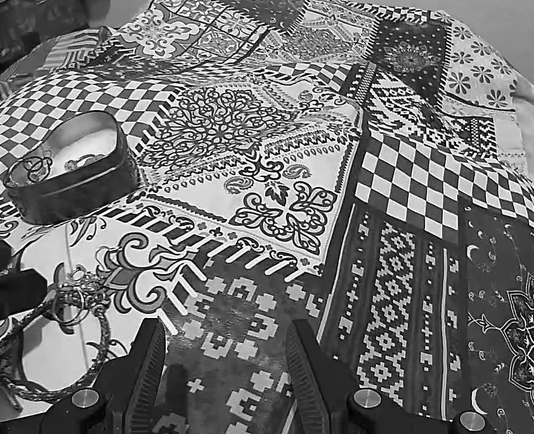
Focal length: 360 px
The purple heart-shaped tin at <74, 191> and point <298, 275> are 148 mm apart.
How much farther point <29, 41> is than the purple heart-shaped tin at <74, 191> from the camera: 790 mm.
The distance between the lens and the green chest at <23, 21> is 1107 mm.
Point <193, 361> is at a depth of 138 mm.
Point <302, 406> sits 91 mm from the camera.
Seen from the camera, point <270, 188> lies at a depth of 216 mm.
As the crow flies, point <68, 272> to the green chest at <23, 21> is 1571 mm.
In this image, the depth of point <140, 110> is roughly 307 mm.
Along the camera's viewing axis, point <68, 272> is 164 mm out.
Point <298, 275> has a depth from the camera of 177 mm.
